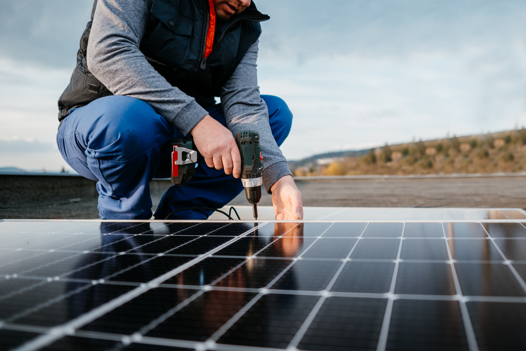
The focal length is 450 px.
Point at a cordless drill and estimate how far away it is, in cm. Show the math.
Pixel: (248, 163)
Edges: (171, 155), (262, 169)
Size in pixels = √((262 - 171)² + (169 - 155)²) = 92 px
Actual size ≈ 21.9 cm
Distance from the camera = focal length · actual size / size in pixels = 450 · 21.9 / 92 = 107.1 cm
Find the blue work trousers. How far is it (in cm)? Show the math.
Pixel: (147, 157)
Edges: (58, 149), (279, 144)
Size in pixels = √((279 - 58)² + (149 - 144)²) = 221 px
Actual size ≈ 54.6 cm
Distance from the camera = focal length · actual size / size in pixels = 450 · 54.6 / 221 = 111.2 cm
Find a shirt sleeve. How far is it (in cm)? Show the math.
Pixel: (252, 115)
Edges: (236, 66), (270, 192)
Size in pixels = √((270 - 236)² + (192 - 66)²) = 131 px
Actual size ≈ 37.6 cm
Distance from the camera = focal length · actual size / size in pixels = 450 · 37.6 / 131 = 129.2 cm
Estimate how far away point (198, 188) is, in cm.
134.6
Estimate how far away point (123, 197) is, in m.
1.15
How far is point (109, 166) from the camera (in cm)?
107.2
